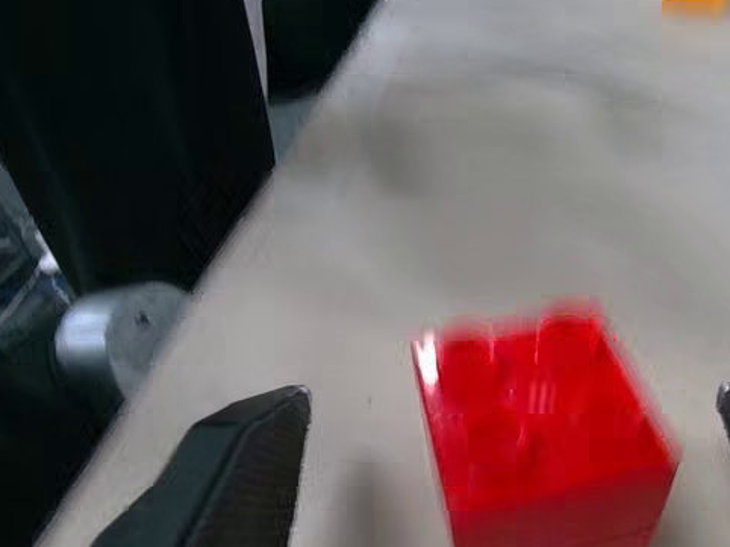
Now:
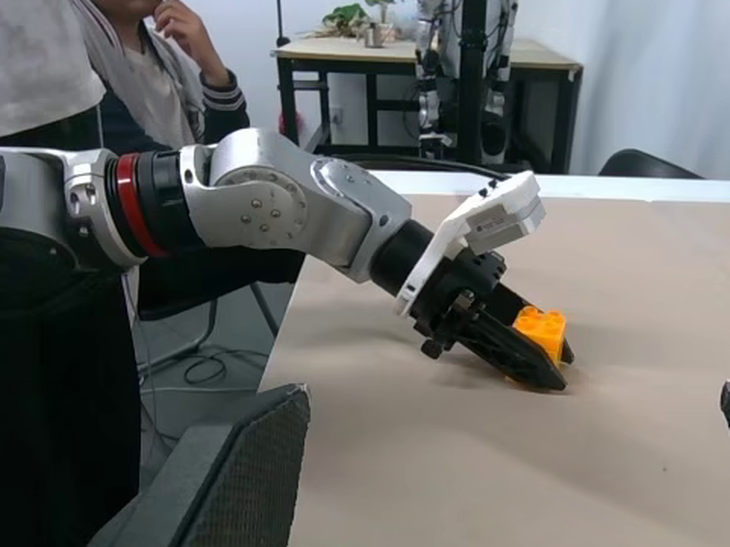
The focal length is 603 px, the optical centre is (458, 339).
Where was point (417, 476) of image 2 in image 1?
[548, 74]
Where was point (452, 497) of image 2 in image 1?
[591, 89]
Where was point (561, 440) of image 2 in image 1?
out of view
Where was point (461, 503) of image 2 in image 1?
[602, 94]
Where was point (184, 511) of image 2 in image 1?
on the gripper
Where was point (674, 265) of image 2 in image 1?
out of view
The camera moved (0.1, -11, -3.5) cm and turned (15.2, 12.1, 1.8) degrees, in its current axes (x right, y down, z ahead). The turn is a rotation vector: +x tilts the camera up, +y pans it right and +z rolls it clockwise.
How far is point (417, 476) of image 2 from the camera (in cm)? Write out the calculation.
Match in image 1: (548, 74)
Lens distortion: small
Without the rotation = (548, 74) rotated by (-15.2, -12.1, -1.8) degrees = (412, 250)
Parallax in y = 250 − 476 = -226 px
Pixels from centre = 250 − 339 = -89 px
Depth = (focal length × move down − pixels from centre × move ahead) ÷ parallax = (603 × (-11) − (-89) × (-3.5)) ÷ (-226) = (-6633 − 311.5) ÷ (-226) = -6944.5 ÷ (-226) = 30.7 cm
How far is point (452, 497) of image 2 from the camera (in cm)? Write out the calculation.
Match in image 1: (591, 89)
Lens distortion: small
Without the rotation = (591, 89) rotated by (-15.2, -12.1, -1.8) degrees = (452, 264)
Parallax in y = 264 − 497 = -233 px
Pixels from centre = 264 − 339 = -75 px
Depth = (focal length × move down − pixels from centre × move ahead) ÷ parallax = (603 × (-11) − (-75) × (-3.5)) ÷ (-233) = (-6633 − 262.5) ÷ (-233) = -6895.5 ÷ (-233) = 29.6 cm
